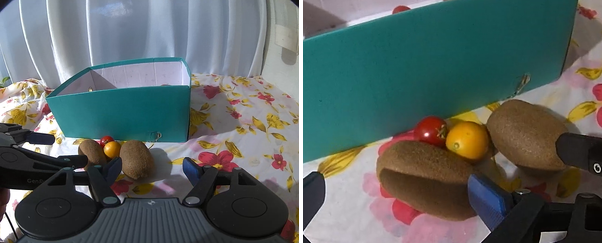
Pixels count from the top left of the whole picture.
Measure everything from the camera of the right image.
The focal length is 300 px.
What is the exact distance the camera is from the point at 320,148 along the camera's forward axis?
216 millimetres

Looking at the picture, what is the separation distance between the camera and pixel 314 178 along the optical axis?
0.121 meters

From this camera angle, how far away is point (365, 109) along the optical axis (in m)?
0.205

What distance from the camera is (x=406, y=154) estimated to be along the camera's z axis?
0.623 ft

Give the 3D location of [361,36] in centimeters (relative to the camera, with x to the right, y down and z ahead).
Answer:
(-5.1, -4.9, 16.0)

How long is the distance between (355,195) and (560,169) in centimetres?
14.9

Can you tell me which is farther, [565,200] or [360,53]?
[565,200]

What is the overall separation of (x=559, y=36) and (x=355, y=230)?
218mm

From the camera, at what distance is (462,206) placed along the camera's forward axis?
0.179m

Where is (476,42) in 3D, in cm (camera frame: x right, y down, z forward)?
(1.8, -5.4, 19.9)

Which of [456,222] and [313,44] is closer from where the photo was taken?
[313,44]

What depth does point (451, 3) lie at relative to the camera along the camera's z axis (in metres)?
0.169

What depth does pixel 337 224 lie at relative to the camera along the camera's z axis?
18.9 cm

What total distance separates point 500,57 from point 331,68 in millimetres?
123

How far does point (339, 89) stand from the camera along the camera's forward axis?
0.181m

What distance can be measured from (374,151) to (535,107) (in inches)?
5.07

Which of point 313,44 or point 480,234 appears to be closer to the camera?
point 313,44
